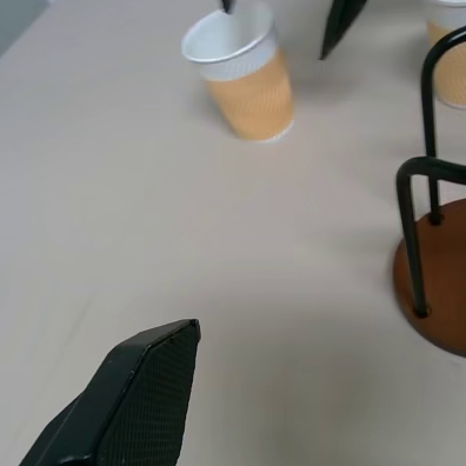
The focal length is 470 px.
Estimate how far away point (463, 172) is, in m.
0.151
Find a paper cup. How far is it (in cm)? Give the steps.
Pixel: (253, 81)
Opposite edges: (221, 11), (255, 140)
Size in the image = √((255 − 221)² + (140 − 11)²) = 133 px
Physical size ≈ 10.0 cm
Depth = focal length × physical size / size in the image = 470 × 10.0 / 133 = 35.3 cm
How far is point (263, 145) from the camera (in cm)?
37.3
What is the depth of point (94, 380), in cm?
7.2
